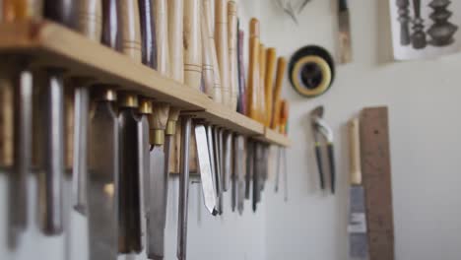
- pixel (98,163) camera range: 3.3 ft
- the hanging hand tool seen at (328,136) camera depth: 6.0 ft
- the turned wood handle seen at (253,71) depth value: 5.0 ft
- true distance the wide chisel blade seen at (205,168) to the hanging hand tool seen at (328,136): 2.4 ft
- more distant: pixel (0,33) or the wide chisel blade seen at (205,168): the wide chisel blade seen at (205,168)
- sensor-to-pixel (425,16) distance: 5.8 ft
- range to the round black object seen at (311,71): 6.2 ft
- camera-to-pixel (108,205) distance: 3.3 ft
